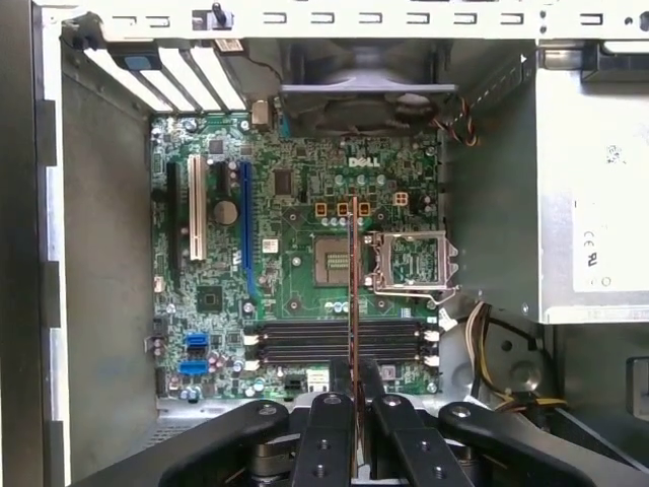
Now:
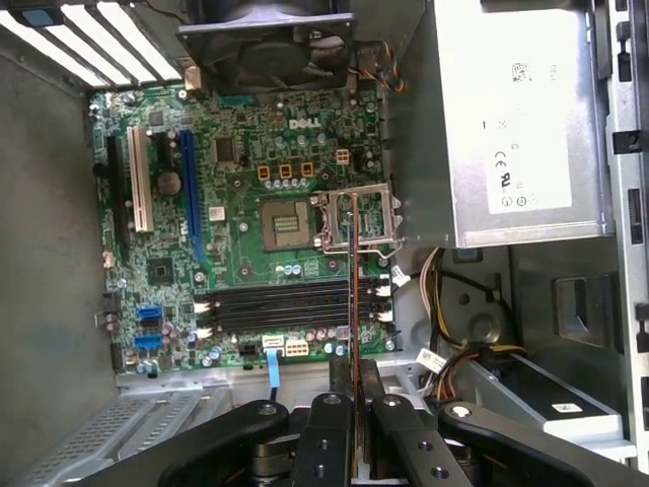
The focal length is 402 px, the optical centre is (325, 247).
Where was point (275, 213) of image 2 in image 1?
[328, 250]
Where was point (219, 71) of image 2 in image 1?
[299, 116]
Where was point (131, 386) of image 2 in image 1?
[170, 409]
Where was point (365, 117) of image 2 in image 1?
[424, 160]
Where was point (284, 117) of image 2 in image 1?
[344, 154]
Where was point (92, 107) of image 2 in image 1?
[154, 131]
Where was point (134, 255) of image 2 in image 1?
[184, 281]
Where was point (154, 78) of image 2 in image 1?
[219, 107]
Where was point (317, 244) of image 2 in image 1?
[368, 283]
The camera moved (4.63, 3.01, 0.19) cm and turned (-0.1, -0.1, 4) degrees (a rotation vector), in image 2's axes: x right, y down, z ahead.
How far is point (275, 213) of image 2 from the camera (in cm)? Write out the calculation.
Same point in image 1: (328, 250)
Lens distortion: small
Without the rotation = (328, 250) rotated by (0.1, 0.1, -4) degrees = (329, 249)
Disparity in x = 329 - 275 = 54 px
Pixels from centre = 329 - 325 = 4 px
Depth = (focal length × move right - pixels from centre × move ahead) / disparity = (402 × 4.63 - 4 × 0.19) / 54 = (1861.26 - 0.76) / 54 = 1860.5 / 54 = 34.5 cm
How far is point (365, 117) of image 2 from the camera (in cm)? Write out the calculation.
Same point in image 1: (424, 160)
Lens distortion: small
Without the rotation = (424, 160) rotated by (0.1, 0.1, -4) degrees = (418, 153)
Disparity in x = 418 - 365 = 53 px
Pixels from centre = 418 - 325 = 93 px
Depth = (focal length × move right - pixels from centre × move ahead) / disparity = (402 × 4.63 - 93 × 0.19) / 53 = (1861.26 - 17.67) / 53 = 1843.59 / 53 = 34.8 cm
